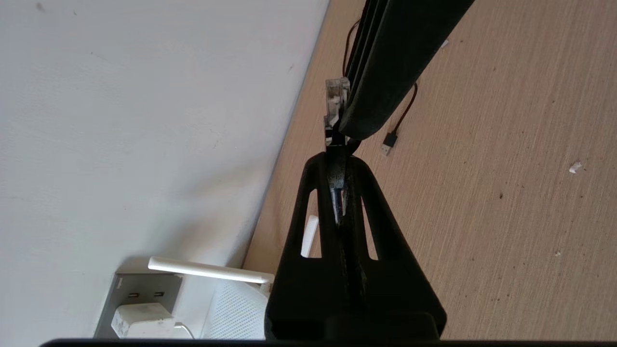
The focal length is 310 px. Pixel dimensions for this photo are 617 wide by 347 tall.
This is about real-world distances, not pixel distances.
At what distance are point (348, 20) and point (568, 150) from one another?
358mm

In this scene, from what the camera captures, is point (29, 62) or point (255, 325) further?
point (255, 325)

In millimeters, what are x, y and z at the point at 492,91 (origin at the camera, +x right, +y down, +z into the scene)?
(198, -93, 336)

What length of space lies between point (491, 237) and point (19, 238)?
473mm

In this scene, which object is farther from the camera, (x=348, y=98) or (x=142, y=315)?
(x=142, y=315)

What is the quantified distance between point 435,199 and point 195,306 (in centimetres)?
37.2

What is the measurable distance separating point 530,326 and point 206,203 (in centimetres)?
39.5

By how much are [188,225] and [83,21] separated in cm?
26.4

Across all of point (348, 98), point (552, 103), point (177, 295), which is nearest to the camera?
point (348, 98)

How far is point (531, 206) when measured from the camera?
0.951ft

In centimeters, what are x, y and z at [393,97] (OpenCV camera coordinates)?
(2.6, -2.4, 9.5)

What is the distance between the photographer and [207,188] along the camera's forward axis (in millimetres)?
446

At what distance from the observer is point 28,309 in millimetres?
333

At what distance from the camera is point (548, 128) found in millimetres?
296

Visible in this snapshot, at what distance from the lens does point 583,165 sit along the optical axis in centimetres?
27.3

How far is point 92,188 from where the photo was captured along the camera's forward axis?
353 millimetres

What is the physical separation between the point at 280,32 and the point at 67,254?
40.8 cm

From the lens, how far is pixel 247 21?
1.460 feet

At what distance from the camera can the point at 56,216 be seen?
13.19 inches

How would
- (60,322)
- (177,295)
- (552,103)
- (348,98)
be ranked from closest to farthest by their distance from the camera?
(348,98), (552,103), (60,322), (177,295)

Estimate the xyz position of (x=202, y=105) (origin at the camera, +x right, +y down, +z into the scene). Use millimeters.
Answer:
(-142, -97, 422)

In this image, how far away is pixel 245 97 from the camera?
46.3 centimetres

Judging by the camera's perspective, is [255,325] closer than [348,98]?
No
